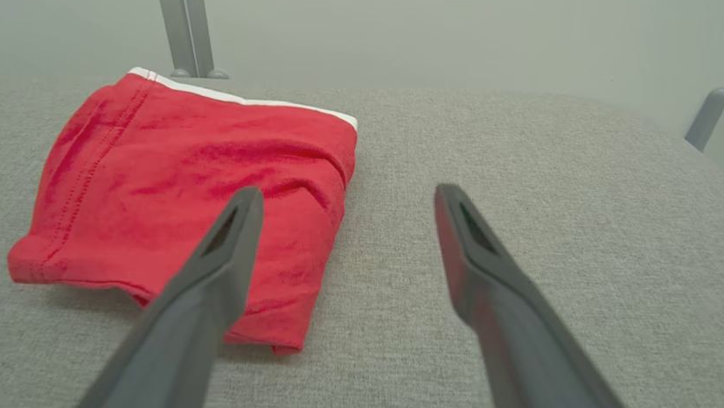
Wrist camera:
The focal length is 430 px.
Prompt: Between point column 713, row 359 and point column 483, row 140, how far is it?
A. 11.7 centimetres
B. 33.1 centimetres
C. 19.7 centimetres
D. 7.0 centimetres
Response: C

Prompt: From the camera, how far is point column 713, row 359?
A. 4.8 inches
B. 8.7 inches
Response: B

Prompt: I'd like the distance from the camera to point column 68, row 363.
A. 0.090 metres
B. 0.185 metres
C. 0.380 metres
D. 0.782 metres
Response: B

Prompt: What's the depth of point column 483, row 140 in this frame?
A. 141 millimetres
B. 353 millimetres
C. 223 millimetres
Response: B

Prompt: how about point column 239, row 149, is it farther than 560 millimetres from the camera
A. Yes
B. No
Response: B

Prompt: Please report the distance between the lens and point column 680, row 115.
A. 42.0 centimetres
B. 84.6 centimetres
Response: B

